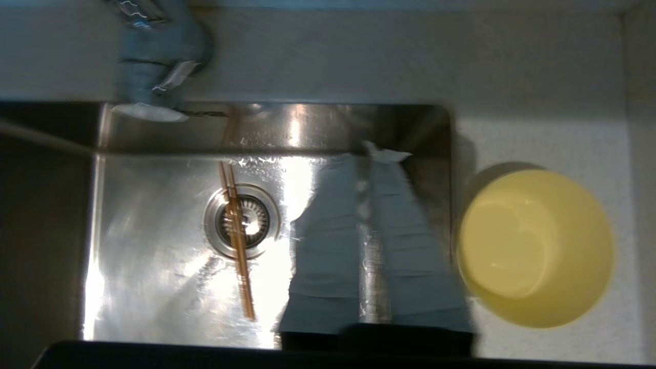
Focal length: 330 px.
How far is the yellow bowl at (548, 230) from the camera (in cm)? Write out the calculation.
Actual size ~ 13.2 cm
Opposite edges: (494, 312), (579, 185)
Apparent size = sqrt((579 - 494)**2 + (312 - 185)**2) = 153 px
Distance = focal length * actual size / apparent size = 330 * 13.2 / 153 = 28.5 cm
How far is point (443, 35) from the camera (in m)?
0.326
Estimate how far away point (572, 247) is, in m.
0.295
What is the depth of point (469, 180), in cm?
31.7
